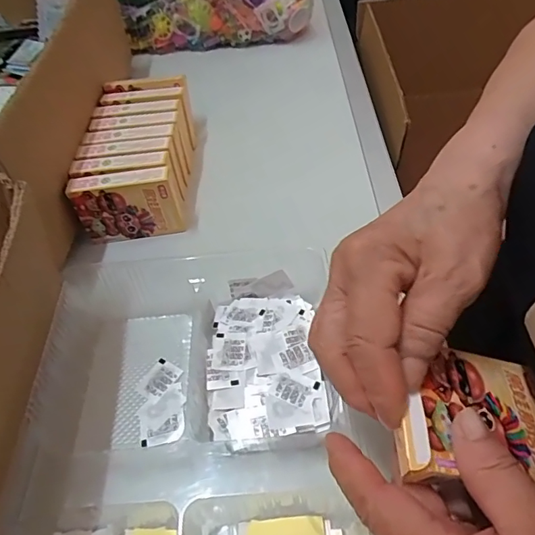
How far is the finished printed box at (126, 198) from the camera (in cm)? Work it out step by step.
Edges: (75, 212), (180, 198)
Real size ≈ 9.9 cm
Size in pixels = sqrt((180 - 75)^2 + (212 - 198)^2) = 106 px
Focal length ≈ 480 px
Distance from the camera = focal length * real size / size in pixels = 480 * 9.9 / 106 = 44.8 cm
